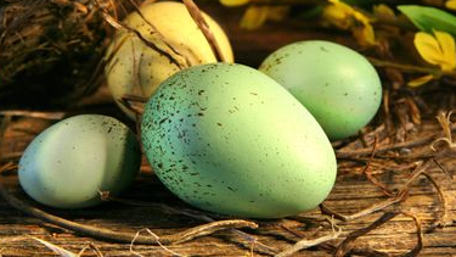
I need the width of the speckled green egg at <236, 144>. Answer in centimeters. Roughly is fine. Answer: 4 cm.
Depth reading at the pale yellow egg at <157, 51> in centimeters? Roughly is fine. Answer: 41 cm.
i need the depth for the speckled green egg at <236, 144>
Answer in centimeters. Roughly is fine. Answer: 36 cm.
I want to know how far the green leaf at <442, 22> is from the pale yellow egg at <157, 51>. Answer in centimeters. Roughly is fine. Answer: 10 cm.
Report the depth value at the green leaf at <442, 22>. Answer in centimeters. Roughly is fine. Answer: 44 cm.
